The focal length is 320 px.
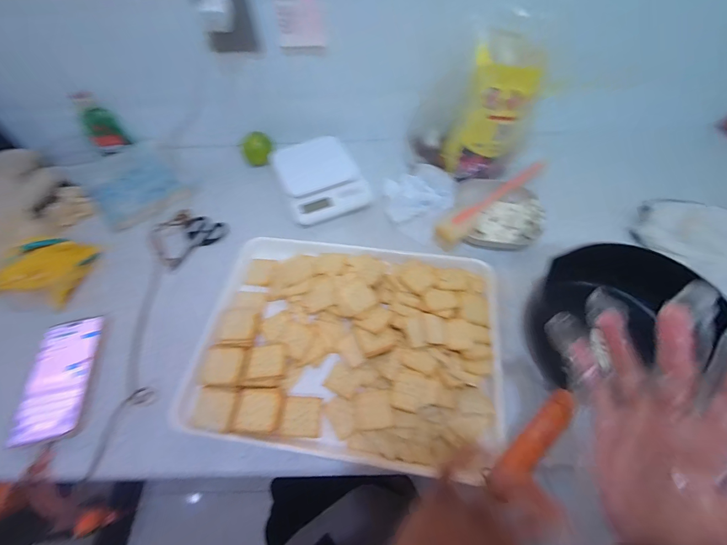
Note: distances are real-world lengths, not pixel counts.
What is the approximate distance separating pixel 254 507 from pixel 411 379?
4.871ft

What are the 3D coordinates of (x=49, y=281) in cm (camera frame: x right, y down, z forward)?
(-46.2, 1.3, 47.8)

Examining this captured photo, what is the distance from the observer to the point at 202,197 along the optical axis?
0.604 metres

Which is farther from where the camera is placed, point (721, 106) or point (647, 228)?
point (721, 106)

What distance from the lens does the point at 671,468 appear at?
196mm

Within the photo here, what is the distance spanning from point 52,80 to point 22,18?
95mm

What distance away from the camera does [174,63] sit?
1.942 feet

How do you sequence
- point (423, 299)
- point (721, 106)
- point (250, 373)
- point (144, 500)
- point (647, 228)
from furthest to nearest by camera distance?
point (144, 500) → point (721, 106) → point (647, 228) → point (423, 299) → point (250, 373)

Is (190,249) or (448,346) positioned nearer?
(448,346)

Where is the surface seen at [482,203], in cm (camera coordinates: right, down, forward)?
(21.2, -12.2, 57.8)

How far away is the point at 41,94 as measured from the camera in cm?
60.8

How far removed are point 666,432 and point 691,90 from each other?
0.776 m

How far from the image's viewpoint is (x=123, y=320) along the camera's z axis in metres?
0.481

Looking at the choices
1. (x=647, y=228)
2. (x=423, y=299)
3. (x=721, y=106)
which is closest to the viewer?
(x=423, y=299)

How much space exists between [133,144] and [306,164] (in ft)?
1.325

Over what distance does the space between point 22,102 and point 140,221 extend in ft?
1.157

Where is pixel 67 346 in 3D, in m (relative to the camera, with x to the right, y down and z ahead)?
(-0.405, 0.101, 0.443)

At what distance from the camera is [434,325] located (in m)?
0.437

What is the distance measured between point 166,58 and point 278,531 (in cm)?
92.9

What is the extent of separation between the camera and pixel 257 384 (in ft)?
1.332

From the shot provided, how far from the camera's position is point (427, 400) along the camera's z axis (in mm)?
385

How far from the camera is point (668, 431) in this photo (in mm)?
203

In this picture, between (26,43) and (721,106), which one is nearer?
(26,43)
